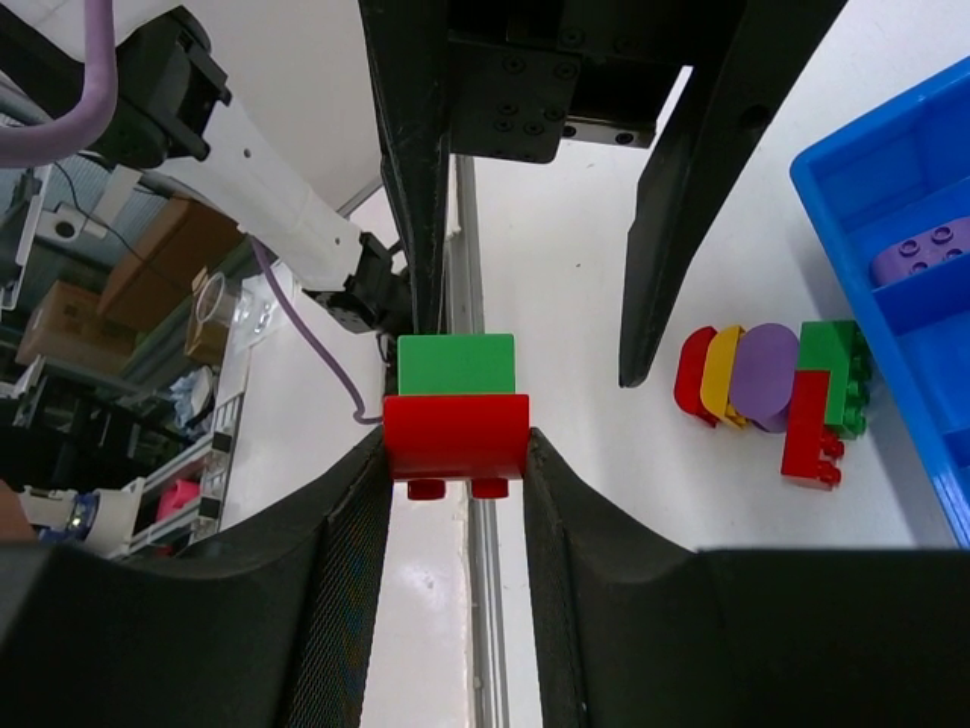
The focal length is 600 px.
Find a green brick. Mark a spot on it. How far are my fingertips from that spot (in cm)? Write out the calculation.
Where the fingertips would meet: pixel (460, 439), depth ≈ 14.9 cm
Green brick: pixel (435, 364), depth ≈ 15.9 cm
Ahead = object depth - fingertip depth = 15.9 - 14.9 = 1.0 cm
Right of the fingertips ≈ -0.7 cm
Down from the fingertips ≈ -1.9 cm
Straight-line distance = sqrt(ahead^2 + right^2 + down^2) = sqrt(1.0^2 + (-0.7)^2 + (-1.9)^2) = 2.3 cm
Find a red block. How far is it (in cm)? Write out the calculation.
Position in the image: (813, 446)
Edges: (809, 486), (825, 372)
Apparent span = sqrt((825 - 809)^2 + (486 - 372)^2) = 115 px
Actual span ≈ 6.6 cm
Distance = focal length * actual span / apparent span = 600 * 6.6 / 115 = 34.4 cm
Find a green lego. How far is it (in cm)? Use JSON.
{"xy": [834, 348], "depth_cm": 34.2}
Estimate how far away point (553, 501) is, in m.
0.10
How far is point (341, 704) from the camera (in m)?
0.09
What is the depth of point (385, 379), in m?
0.70
